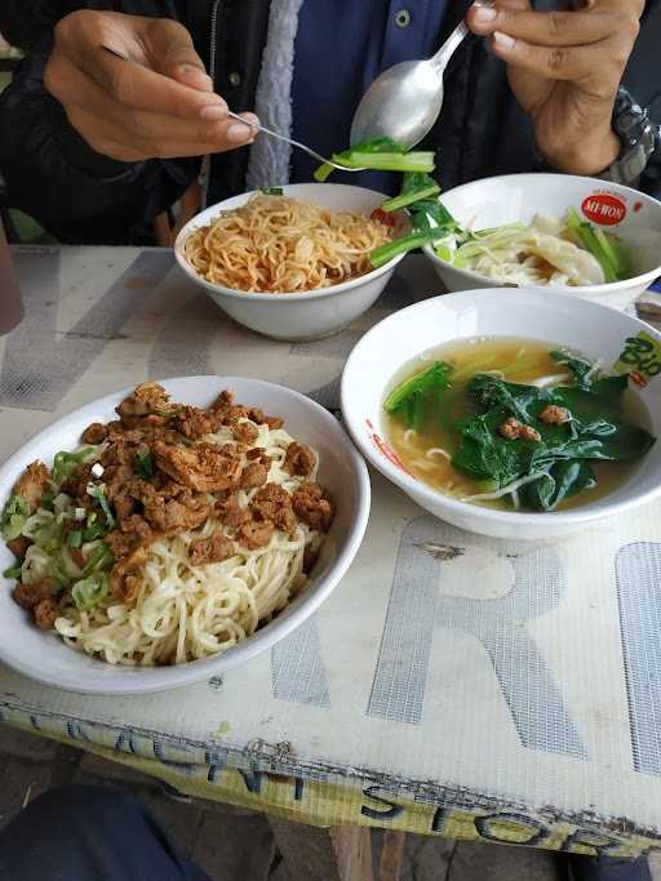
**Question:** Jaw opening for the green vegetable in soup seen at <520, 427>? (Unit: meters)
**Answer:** Around 0.078 m

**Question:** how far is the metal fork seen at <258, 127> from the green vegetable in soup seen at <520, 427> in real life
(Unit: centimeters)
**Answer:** Around 23.6 cm

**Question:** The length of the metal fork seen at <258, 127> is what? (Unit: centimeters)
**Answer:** Around 18.3 cm

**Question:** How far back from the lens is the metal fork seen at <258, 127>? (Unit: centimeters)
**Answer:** Around 52.8 cm

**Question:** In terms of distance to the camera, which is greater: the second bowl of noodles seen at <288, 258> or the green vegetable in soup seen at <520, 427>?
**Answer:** The second bowl of noodles

